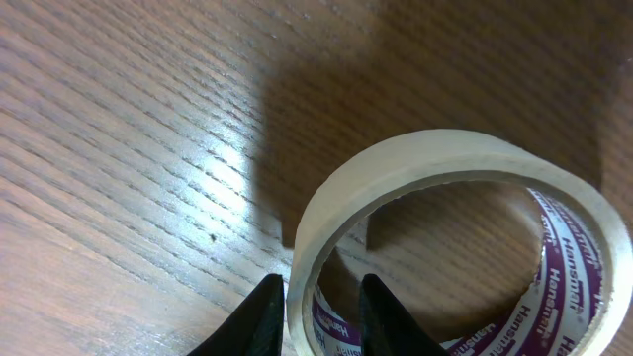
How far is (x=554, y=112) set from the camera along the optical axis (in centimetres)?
9.1

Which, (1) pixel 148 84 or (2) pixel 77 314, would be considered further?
(2) pixel 77 314

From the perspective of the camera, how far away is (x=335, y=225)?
7.5cm

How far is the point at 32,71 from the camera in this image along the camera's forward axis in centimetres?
8.9

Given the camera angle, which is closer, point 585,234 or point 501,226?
point 585,234

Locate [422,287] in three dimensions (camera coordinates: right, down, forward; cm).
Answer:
(3.7, 3.8, 11.3)

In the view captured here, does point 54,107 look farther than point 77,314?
No

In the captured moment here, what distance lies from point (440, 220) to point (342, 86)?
0.053m

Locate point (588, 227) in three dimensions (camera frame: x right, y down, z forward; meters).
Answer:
(0.067, 0.012, 0.078)

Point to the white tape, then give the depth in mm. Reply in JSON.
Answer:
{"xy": [465, 169], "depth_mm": 70}

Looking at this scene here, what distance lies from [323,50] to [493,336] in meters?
0.111

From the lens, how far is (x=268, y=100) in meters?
0.091

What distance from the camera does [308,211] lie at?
0.318 feet

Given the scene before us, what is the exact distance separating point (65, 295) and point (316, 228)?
10.4cm

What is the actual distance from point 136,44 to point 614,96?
133 mm

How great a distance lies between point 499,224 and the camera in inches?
4.07

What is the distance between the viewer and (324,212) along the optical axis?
8.0cm

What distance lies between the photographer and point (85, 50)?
0.285 feet
